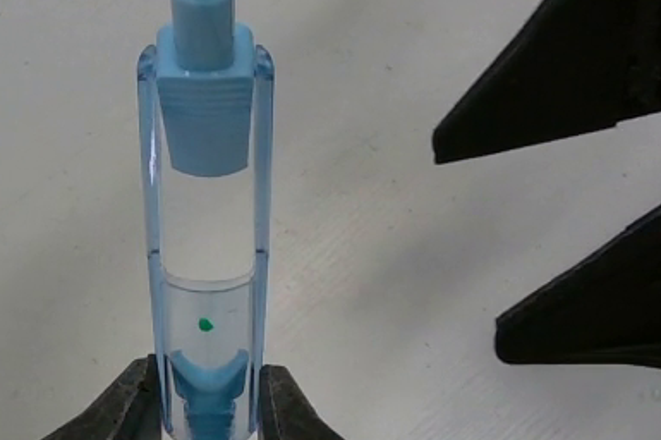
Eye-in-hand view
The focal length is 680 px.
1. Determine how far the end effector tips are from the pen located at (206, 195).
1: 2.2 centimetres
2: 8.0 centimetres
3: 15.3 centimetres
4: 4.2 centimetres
4
